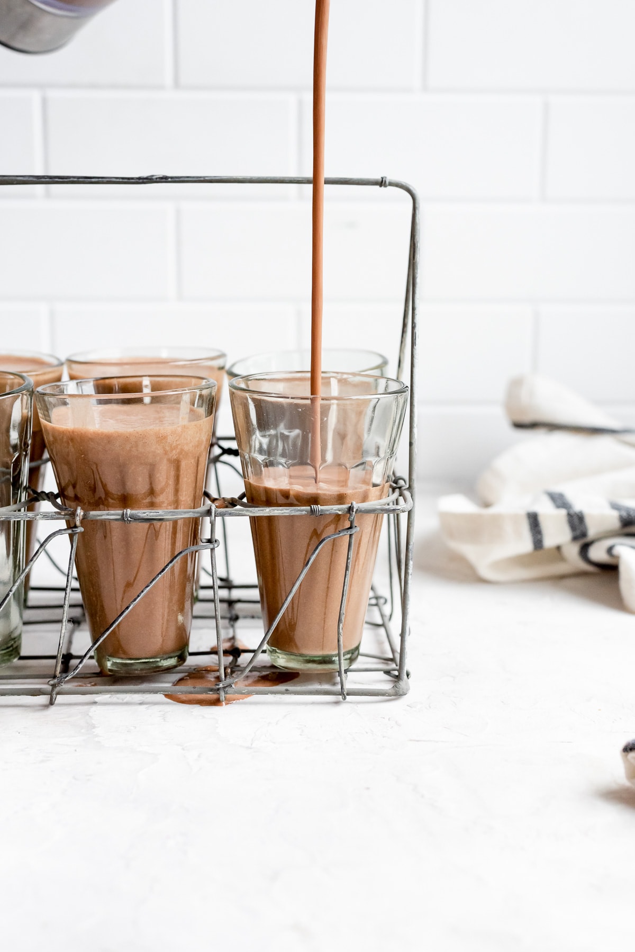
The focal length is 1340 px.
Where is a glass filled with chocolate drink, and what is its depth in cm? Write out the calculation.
Pixel: (133, 476)
Edges: (122, 376), (145, 673)
Apparent size = sqrt((145 - 122)**2 + (673 - 376)**2) = 298 px
Physical size ~ 11.1 cm
Depth = focal length * physical size / apparent size = 1340 * 11.1 / 298 = 49.9 cm
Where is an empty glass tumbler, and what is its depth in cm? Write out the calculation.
Pixel: (304, 362)
Edges: (227, 368), (388, 361)
Apparent size = sqrt((388 - 227)**2 + (368 - 361)**2) = 161 px
Physical size ~ 6.8 cm
Depth = focal length * physical size / apparent size = 1340 * 6.8 / 161 = 56.6 cm
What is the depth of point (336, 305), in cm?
84.0
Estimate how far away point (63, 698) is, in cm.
50.4
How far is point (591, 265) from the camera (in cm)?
85.2
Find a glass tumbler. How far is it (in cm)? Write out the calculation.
Pixel: (309, 484)
Edges: (313, 666), (324, 375)
Apparent size = sqrt((324 - 313)**2 + (666 - 375)**2) = 291 px
Physical size ~ 11.0 cm
Depth = focal length * physical size / apparent size = 1340 * 11.0 / 291 = 50.7 cm
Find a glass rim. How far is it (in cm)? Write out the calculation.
Pixel: (125, 396)
Edges: (35, 391), (216, 383)
Apparent size = sqrt((216 - 35)**2 + (391 - 383)**2) = 181 px
Physical size ~ 6.8 cm
Depth = focal length * physical size / apparent size = 1340 * 6.8 / 181 = 50.3 cm
